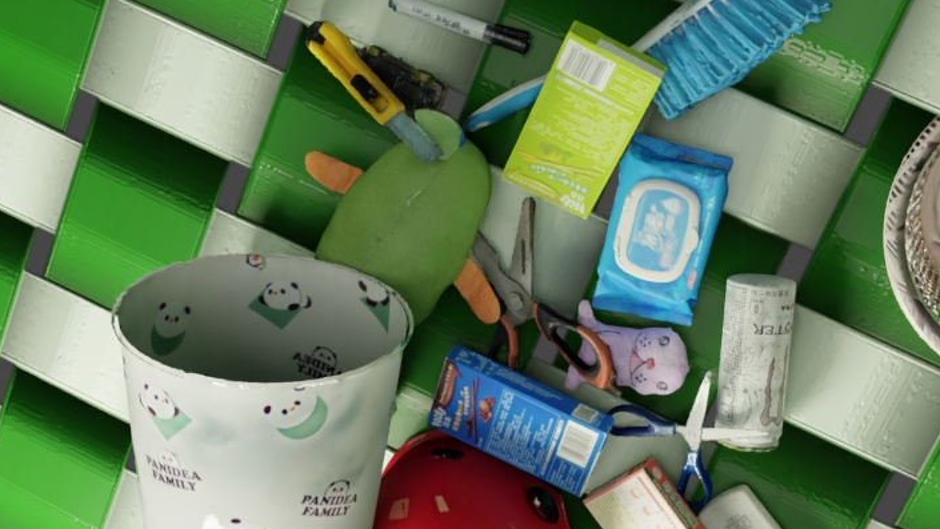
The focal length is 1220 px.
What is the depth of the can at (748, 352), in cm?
104.9
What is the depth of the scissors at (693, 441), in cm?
106.5
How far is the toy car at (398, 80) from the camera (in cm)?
108.1
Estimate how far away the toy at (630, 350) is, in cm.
108.0
